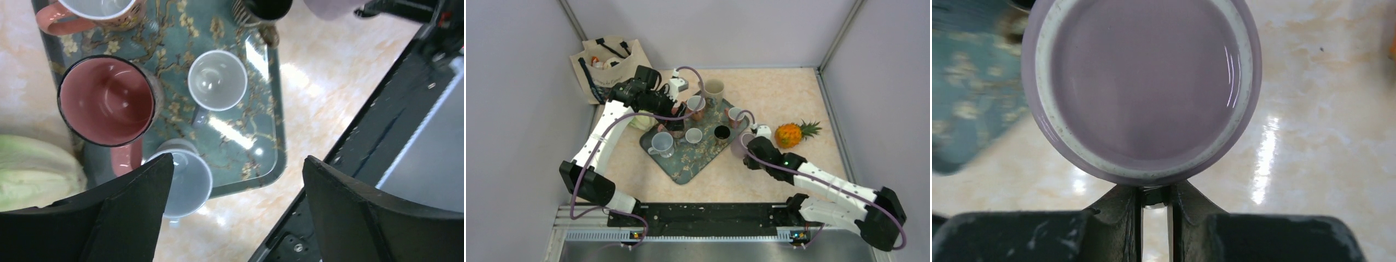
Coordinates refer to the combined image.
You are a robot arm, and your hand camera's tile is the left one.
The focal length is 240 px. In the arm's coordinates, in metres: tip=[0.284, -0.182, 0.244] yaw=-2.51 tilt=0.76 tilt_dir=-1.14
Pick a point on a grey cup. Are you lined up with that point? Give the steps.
Grey cup: at (218, 80)
Spot straight below the gripper: (208, 124)
Offset right in the picture ≈ 0.011 m
Offset up in the picture ≈ 0.065 m
Picture right, in the arm's axes = (cos(yaw), sin(yaw)) = (cos(-2.51), sin(-2.51)) = (-0.807, -0.590)
Picture up, in the arm's axes = (-sin(yaw), cos(yaw)) = (0.590, -0.807)
Move = offset right × picture right + offset up × picture up = 0.011 × (-0.807, -0.590) + 0.065 × (0.590, -0.807) = (0.029, -0.059) m
Target = tip + move = (0.284, -0.182) + (0.029, -0.059) = (0.313, -0.241) m
Length of the move = √(0.029² + (-0.059)²) = 0.066 m
Lined up (within 0.02 m)? 0.066 ≥ 0.02, so no
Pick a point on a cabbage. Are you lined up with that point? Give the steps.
Cabbage: at (33, 172)
Spot straight below the gripper: (208, 124)
Offset right in the picture ≈ -0.200 m
Offset up in the picture ≈ -0.042 m
Picture right, in the arm's axes = (cos(yaw), sin(yaw)) = (cos(-2.51), sin(-2.51)) = (-0.807, -0.590)
Picture up, in the arm's axes = (-sin(yaw), cos(yaw)) = (0.590, -0.807)
Move = offset right × picture right + offset up × picture up = -0.200 × (-0.807, -0.590) + (-0.042) × (0.590, -0.807) = (0.137, 0.152) m
Target = tip + move = (0.284, -0.182) + (0.137, 0.152) = (0.421, -0.030) m
Length of the move = √(0.137² + 0.152²) = 0.205 m
Lined up (within 0.02 m)? 0.205 ≥ 0.02, so no
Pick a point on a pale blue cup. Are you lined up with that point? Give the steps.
Pale blue cup: at (189, 183)
Spot straight below the gripper: (208, 124)
Offset right in the picture ≈ -0.031 m
Offset up in the picture ≈ -0.073 m
Picture right, in the arm's axes = (cos(yaw), sin(yaw)) = (cos(-2.51), sin(-2.51)) = (-0.807, -0.590)
Picture up, in the arm's axes = (-sin(yaw), cos(yaw)) = (0.590, -0.807)
Move = offset right × picture right + offset up × picture up = -0.031 × (-0.807, -0.590) + (-0.073) × (0.590, -0.807) = (-0.018, 0.077) m
Target = tip + move = (0.284, -0.182) + (-0.018, 0.077) = (0.266, -0.105) m
Length of the move = √((-0.018)² + 0.077²) = 0.079 m
Lined up (within 0.02 m)? 0.079 ≥ 0.02, so no
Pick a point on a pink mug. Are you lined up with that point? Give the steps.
Pink mug: at (106, 101)
Spot straight below the gripper: (208, 124)
Offset right in the picture ≈ -0.140 m
Offset up in the picture ≈ 0.036 m
Picture right, in the arm's axes = (cos(yaw), sin(yaw)) = (cos(-2.51), sin(-2.51)) = (-0.807, -0.590)
Picture up, in the arm's axes = (-sin(yaw), cos(yaw)) = (0.590, -0.807)
Move = offset right × picture right + offset up × picture up = -0.140 × (-0.807, -0.590) + 0.036 × (0.590, -0.807) = (0.134, 0.054) m
Target = tip + move = (0.284, -0.182) + (0.134, 0.054) = (0.418, -0.128) m
Length of the move = √(0.134² + 0.054²) = 0.144 m
Lined up (within 0.02 m)? 0.144 ≥ 0.02, so no
